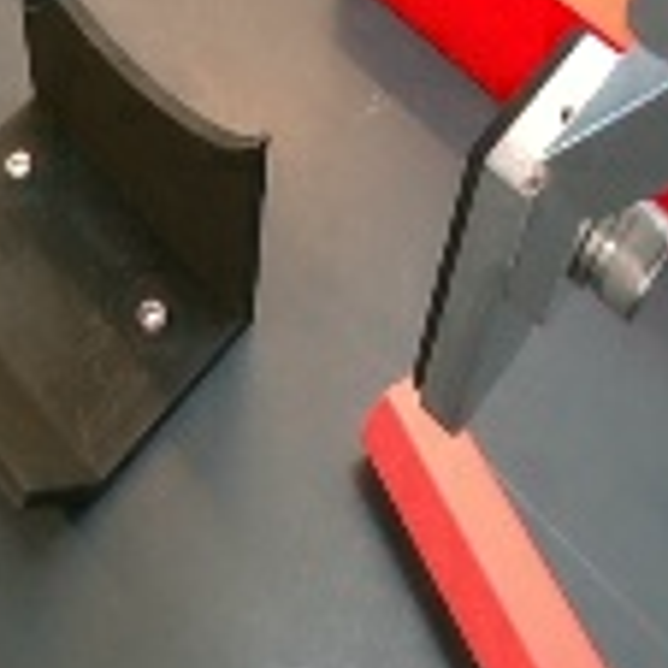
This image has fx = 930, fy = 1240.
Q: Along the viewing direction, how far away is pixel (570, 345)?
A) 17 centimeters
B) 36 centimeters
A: B
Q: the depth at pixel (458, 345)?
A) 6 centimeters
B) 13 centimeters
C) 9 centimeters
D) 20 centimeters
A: B
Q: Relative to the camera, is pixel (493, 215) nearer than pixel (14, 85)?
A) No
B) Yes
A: B
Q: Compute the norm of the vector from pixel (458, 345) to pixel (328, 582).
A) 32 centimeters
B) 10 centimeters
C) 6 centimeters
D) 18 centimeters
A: D
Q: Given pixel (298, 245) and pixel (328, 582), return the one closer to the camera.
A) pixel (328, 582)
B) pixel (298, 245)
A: A
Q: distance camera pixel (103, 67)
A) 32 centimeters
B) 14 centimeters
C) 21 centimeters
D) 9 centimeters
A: A
